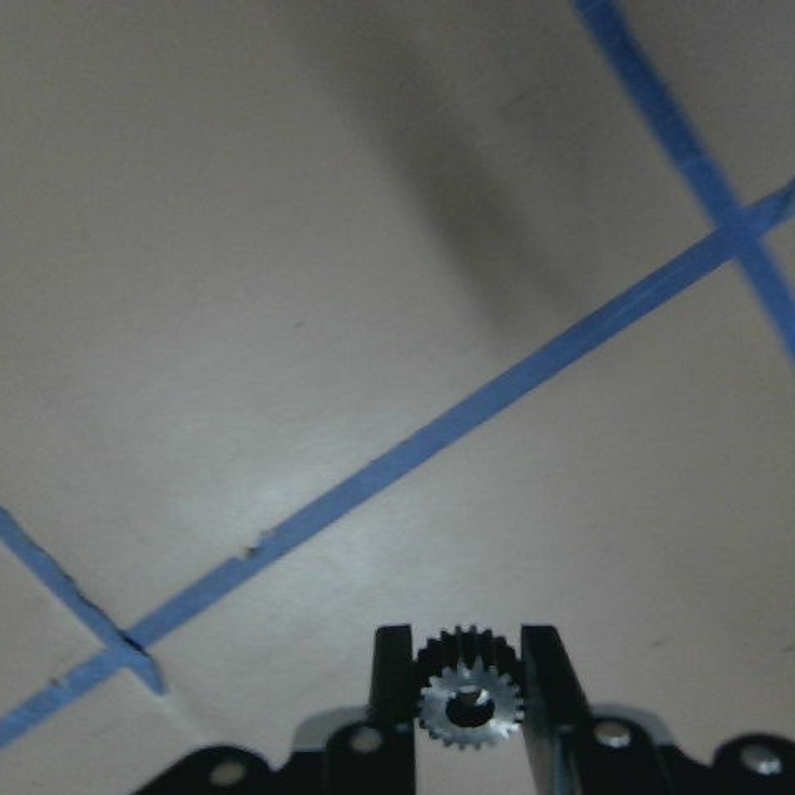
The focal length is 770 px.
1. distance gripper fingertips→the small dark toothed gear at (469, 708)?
approximately 0.020m
